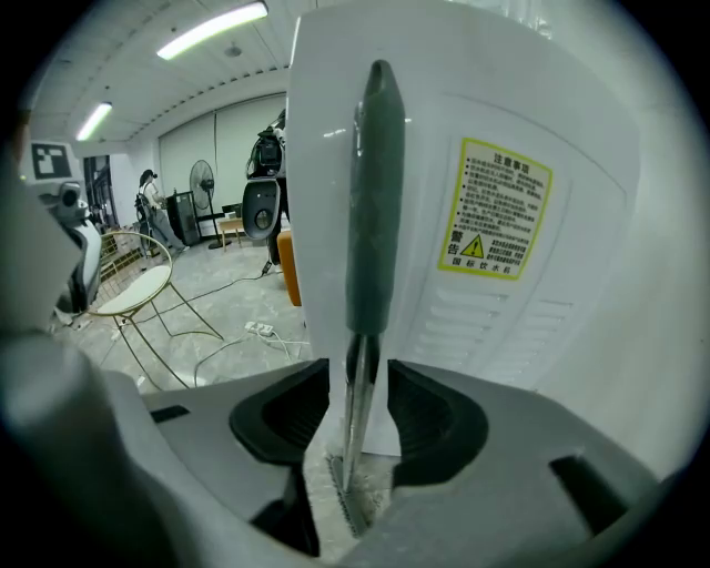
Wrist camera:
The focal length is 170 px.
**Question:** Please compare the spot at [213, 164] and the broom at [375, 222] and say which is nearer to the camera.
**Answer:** broom at [375, 222]

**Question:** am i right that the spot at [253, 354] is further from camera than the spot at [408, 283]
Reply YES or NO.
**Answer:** YES

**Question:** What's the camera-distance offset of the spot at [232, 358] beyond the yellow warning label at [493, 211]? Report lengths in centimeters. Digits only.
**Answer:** 65.7

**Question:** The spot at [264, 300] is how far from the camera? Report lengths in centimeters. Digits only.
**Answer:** 120.4

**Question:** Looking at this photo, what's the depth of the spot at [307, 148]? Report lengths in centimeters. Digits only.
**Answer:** 9.5

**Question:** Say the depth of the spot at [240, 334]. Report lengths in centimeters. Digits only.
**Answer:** 88.7

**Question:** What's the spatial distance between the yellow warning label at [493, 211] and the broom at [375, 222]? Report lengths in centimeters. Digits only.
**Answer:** 7.0

